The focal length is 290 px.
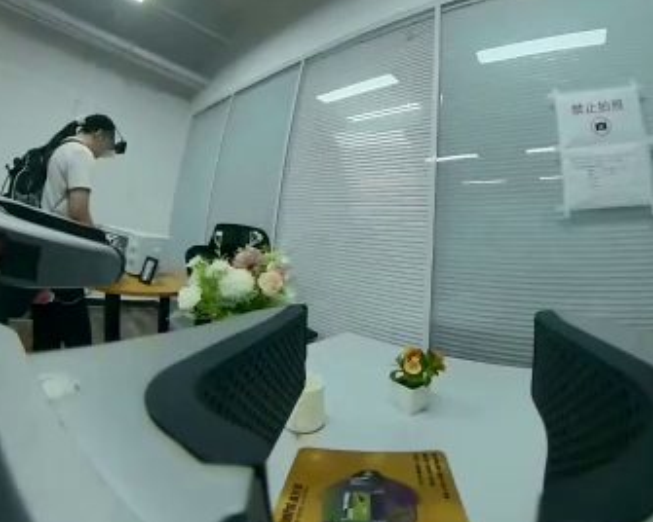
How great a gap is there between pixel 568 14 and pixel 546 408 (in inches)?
55.73

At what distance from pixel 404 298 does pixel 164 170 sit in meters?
3.32

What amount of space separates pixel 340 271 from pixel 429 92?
97.6 centimetres

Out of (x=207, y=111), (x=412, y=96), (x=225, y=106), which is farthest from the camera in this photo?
(x=207, y=111)

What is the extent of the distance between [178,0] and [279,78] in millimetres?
2188

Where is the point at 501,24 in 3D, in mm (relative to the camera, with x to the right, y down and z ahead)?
(709, -999, 830)

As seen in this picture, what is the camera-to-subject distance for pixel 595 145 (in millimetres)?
654

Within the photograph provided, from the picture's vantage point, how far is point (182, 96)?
3.45 metres

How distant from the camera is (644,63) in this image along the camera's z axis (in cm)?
46.2

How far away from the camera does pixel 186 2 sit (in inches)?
103.43

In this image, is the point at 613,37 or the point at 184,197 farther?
the point at 184,197

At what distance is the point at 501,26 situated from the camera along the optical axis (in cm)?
83.1

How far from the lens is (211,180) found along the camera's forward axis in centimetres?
273.2

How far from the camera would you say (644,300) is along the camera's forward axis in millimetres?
609

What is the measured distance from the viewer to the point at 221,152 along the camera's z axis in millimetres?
2632

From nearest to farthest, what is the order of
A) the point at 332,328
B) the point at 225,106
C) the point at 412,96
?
1. the point at 412,96
2. the point at 332,328
3. the point at 225,106

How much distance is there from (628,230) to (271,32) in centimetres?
296.7

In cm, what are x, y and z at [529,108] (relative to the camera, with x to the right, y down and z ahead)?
(73.5, -54.2, 80.7)

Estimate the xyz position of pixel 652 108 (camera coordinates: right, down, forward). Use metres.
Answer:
(1.045, -0.434, 0.487)

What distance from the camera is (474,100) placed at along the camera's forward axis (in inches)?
37.86

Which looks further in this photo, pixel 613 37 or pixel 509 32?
pixel 509 32

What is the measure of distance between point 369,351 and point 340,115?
4.022ft

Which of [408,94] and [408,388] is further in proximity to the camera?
[408,94]
